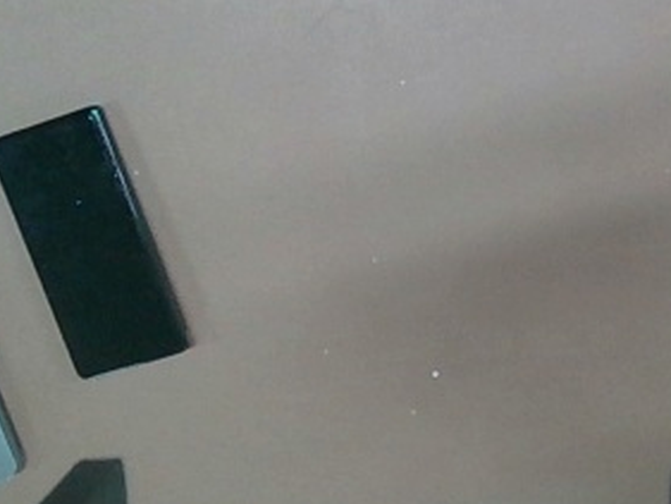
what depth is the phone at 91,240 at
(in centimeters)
58.9
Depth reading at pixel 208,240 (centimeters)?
58.3
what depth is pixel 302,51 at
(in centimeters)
54.2
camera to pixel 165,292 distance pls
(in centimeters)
59.2
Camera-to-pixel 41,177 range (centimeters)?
58.4
